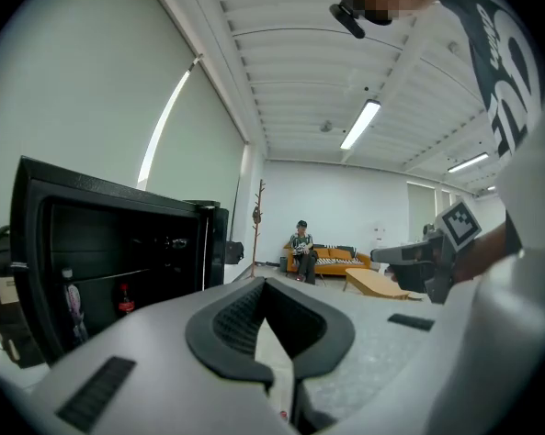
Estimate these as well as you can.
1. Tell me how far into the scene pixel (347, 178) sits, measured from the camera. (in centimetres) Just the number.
324
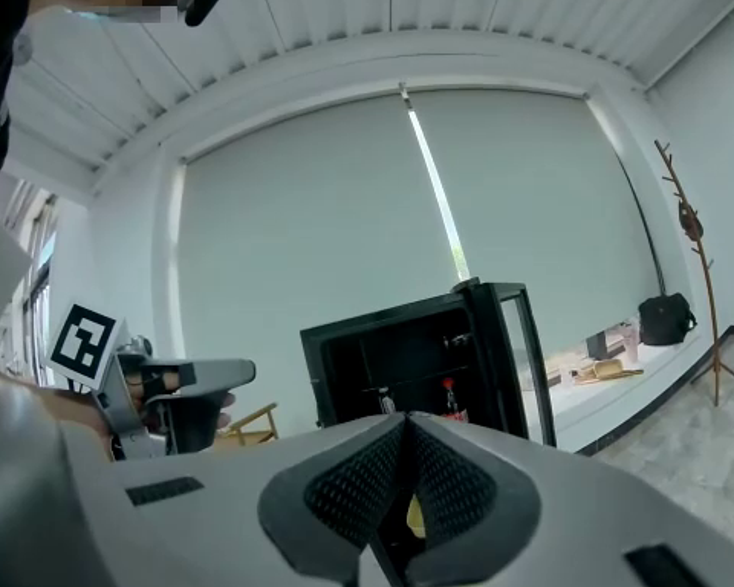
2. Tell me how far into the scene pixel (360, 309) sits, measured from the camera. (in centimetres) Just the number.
120
